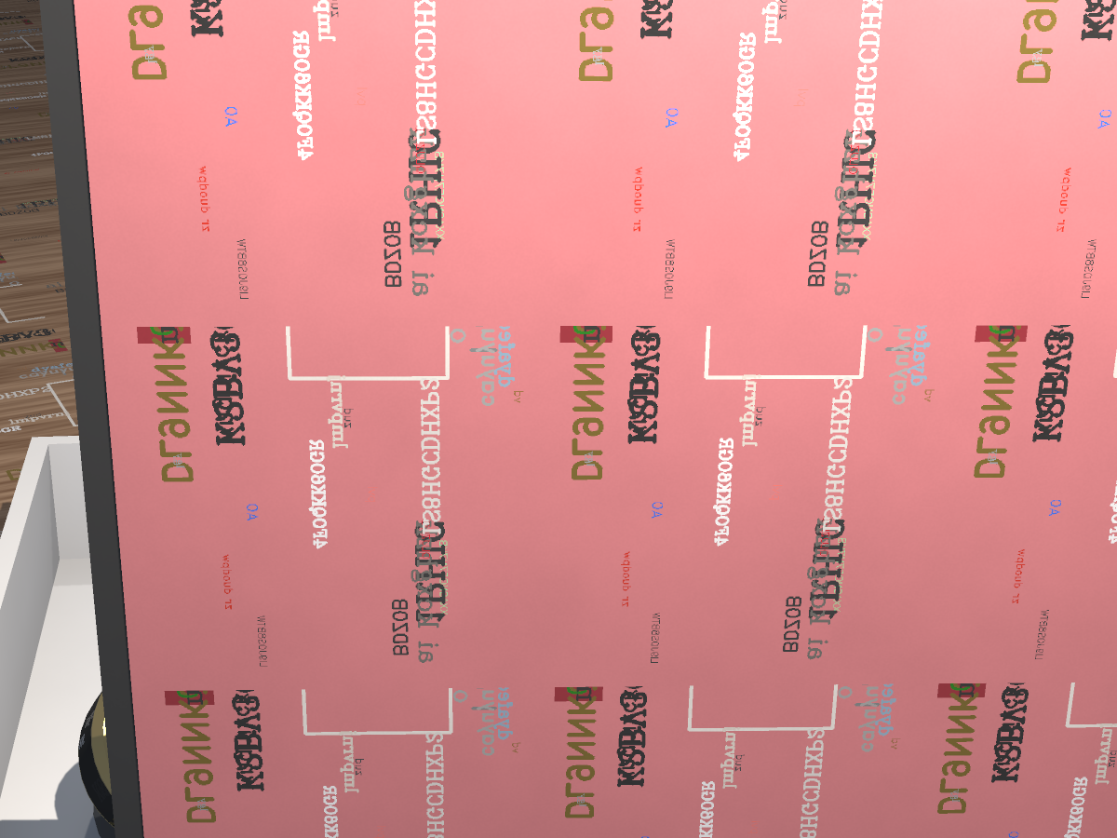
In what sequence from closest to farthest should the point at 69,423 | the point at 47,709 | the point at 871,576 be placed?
the point at 871,576, the point at 47,709, the point at 69,423

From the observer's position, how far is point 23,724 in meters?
0.990

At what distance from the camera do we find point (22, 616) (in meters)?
1.013

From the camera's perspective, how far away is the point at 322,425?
57.7 centimetres

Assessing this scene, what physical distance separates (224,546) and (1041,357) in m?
0.242

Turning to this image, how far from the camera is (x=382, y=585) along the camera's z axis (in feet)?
1.964

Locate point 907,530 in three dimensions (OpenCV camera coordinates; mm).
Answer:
(103, 33, 598)

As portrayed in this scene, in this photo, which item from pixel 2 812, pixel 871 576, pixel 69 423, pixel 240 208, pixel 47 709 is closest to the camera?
pixel 240 208

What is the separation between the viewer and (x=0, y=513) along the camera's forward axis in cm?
120.5

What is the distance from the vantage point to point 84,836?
2.976 ft

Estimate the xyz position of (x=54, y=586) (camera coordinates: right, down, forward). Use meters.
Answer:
(-0.279, 0.093, 1.118)

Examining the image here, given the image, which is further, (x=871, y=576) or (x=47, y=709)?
(x=47, y=709)

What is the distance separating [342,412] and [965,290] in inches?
7.08

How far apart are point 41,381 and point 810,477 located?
2.979ft

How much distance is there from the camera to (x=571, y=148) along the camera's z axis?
54.7 cm

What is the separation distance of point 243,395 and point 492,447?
0.238 ft

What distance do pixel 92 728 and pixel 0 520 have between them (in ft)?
1.202

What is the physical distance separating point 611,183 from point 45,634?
619 mm

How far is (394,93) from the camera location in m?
0.538

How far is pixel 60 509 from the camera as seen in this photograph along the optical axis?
3.722 feet

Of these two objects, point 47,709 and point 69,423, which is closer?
point 47,709

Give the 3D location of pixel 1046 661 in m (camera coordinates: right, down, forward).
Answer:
(0.150, 0.074, 0.619)
